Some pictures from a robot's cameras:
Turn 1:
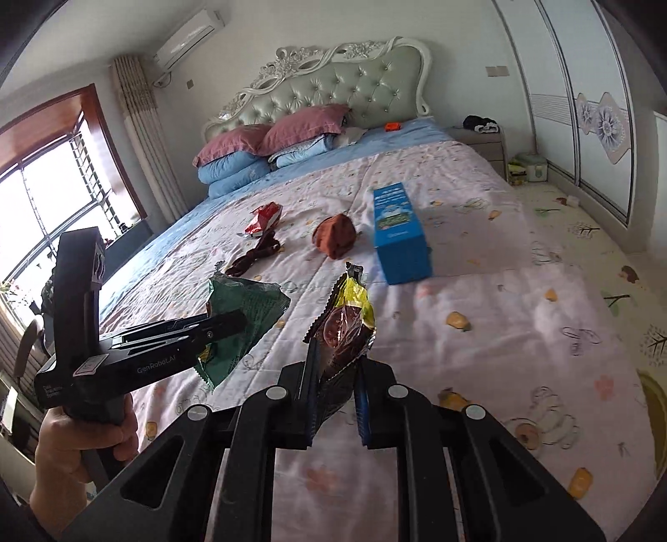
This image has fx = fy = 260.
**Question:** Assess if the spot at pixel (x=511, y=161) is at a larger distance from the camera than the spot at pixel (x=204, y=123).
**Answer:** No

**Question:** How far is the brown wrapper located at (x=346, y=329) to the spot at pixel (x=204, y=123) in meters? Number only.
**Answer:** 2.71

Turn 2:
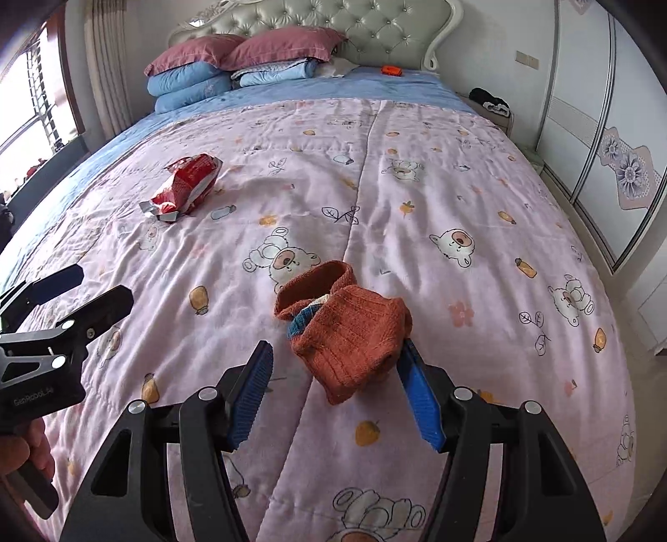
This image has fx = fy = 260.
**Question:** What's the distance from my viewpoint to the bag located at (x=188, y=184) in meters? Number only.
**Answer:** 0.23

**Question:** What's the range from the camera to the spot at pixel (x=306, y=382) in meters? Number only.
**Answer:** 0.13

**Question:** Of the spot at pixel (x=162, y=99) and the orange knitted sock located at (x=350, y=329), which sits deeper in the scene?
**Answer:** spot at pixel (x=162, y=99)

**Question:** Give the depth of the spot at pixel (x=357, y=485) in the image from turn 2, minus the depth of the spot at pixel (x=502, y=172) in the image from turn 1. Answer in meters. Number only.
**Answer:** -1.26

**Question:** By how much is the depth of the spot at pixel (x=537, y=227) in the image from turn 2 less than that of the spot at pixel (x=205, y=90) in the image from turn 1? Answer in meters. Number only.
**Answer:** 1.52

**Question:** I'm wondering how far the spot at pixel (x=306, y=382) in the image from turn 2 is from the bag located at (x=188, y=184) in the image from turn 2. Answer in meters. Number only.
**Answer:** 0.23

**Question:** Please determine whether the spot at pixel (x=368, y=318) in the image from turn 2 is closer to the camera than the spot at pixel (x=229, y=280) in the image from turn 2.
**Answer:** Yes

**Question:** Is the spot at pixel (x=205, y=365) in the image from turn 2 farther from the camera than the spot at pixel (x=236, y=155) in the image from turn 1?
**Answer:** No

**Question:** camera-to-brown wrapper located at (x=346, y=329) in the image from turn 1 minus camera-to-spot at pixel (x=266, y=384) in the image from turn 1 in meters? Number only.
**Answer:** -0.09

